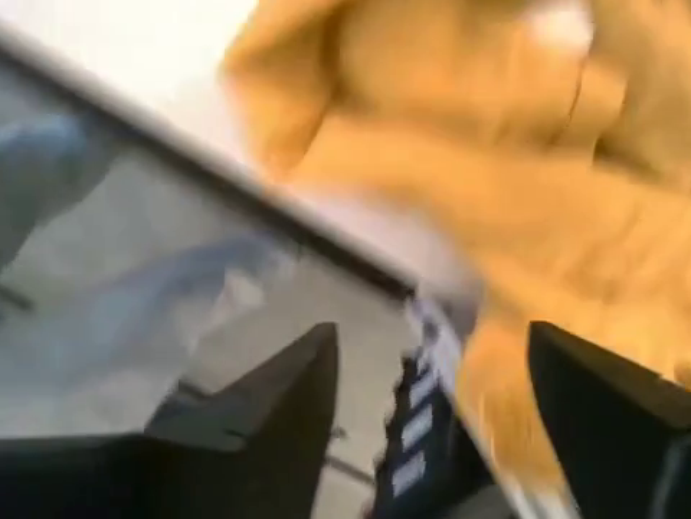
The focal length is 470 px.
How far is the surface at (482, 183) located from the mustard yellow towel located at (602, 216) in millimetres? around 45 mm
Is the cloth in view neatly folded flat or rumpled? Rumpled, with loose folds
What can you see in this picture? A blurry, tilted view shows a crumpled yellow-orange cloth on a white surface, with dark gripper fingers along the bottom and a greyish floor area beyond the surface's edge.
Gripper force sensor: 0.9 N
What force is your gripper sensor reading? My gripper force sensor reads 0.9 N.
